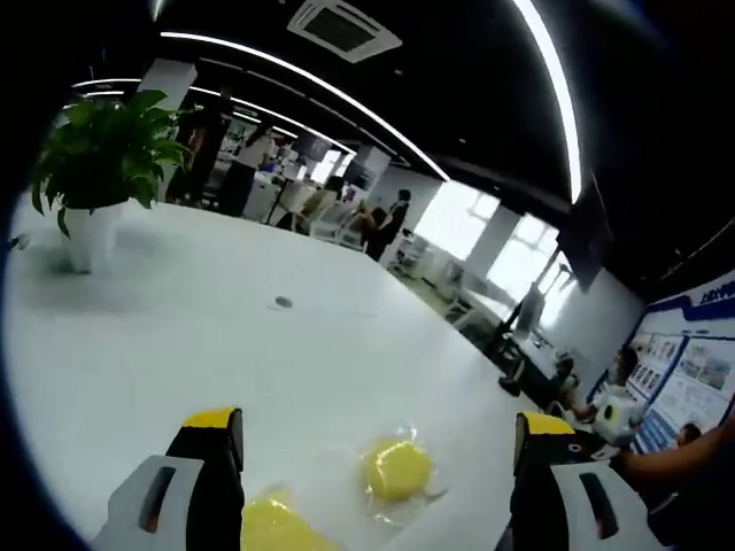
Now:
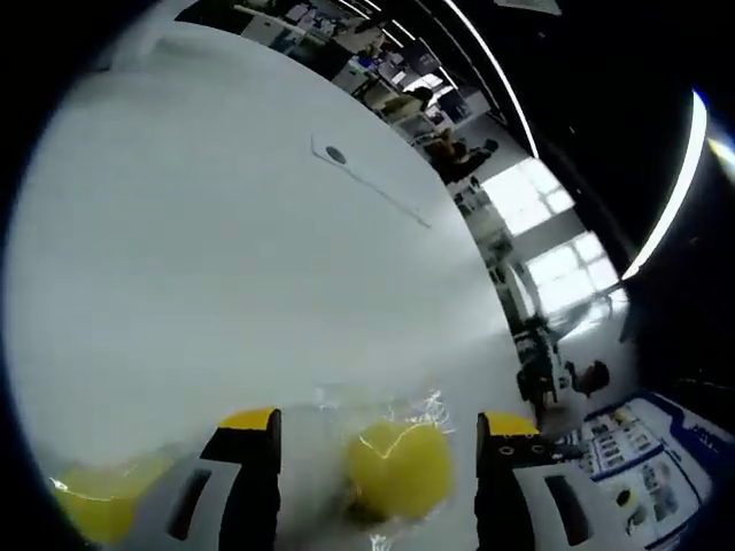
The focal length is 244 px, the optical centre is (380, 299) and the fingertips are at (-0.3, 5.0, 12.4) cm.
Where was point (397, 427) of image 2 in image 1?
[385, 445]
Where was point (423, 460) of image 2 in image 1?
[408, 460]
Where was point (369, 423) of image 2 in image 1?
[366, 452]
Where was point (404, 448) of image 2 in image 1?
[393, 455]
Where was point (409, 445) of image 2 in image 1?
[396, 453]
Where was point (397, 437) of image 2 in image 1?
[386, 450]
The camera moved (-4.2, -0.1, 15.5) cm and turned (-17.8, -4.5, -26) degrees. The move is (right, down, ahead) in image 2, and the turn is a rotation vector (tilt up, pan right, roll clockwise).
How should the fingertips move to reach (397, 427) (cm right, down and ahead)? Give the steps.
Match in image 1: (385, 445)
Lens distortion: too large to triangulate
Depth by eye ≈ 14.7 cm
Right of the camera ≈ 1.2 cm
Down from the camera ≈ 8.6 cm
Offset = (right, down, depth) - fingertips = (1.2, 8.6, 14.7) - (-0.3, 5.0, 12.4) = (1.5, 3.6, 2.3) cm
Would closing now pinch that exact spot? no
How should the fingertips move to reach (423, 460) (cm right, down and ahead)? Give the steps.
Match in image 1: (408, 460)
Lens distortion: too large to triangulate
Depth by eye ≈ 14.0 cm
Right of the camera ≈ 3.0 cm
Down from the camera ≈ 11.2 cm
Offset = (right, down, depth) - fingertips = (3.0, 11.2, 14.0) - (-0.3, 5.0, 12.4) = (3.3, 6.2, 1.6) cm
Would closing now pinch that exact spot? no
